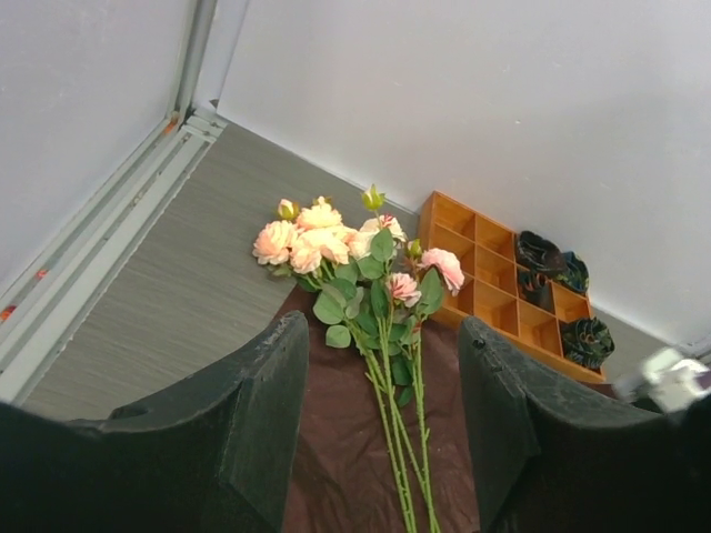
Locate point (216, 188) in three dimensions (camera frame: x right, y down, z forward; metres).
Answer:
(-0.199, -0.113, 0.705)

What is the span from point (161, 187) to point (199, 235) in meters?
0.099

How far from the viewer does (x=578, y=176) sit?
0.782 metres

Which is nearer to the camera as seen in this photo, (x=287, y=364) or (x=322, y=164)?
(x=287, y=364)

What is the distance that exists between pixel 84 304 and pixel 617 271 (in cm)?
88.9

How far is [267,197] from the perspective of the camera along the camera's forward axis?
2.411 ft

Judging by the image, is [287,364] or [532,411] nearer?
[532,411]

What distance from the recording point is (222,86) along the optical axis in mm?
792

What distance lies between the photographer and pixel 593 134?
728 mm

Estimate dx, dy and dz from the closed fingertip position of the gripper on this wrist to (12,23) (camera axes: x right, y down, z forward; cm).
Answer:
(-26.1, -19.8, 22.2)

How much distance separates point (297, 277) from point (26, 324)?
30.2cm

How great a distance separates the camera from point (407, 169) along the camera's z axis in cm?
83.5

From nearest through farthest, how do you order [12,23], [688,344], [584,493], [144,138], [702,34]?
[584,493] < [12,23] < [702,34] < [144,138] < [688,344]

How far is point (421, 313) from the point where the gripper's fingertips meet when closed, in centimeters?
51.1

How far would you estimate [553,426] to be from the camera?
0.204ft

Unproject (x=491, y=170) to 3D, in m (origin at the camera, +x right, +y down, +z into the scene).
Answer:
(0.233, -0.164, 0.806)

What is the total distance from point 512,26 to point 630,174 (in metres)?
0.321

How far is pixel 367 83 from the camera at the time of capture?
74.1 cm

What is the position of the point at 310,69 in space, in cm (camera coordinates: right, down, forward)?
(-6.8, -30.2, 74.2)

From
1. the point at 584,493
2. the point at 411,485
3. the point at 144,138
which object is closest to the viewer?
the point at 584,493

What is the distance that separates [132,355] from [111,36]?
33.3 centimetres

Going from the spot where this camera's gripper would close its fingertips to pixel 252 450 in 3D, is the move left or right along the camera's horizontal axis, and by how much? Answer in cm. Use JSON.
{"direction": "left", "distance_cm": 2.7}

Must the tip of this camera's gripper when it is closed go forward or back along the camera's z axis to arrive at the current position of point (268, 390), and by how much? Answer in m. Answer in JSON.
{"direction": "back", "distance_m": 0.048}

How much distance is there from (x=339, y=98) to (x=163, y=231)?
0.342 meters

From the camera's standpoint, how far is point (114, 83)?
571 millimetres

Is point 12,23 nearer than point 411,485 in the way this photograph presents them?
Yes

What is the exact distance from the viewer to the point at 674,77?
0.646 m
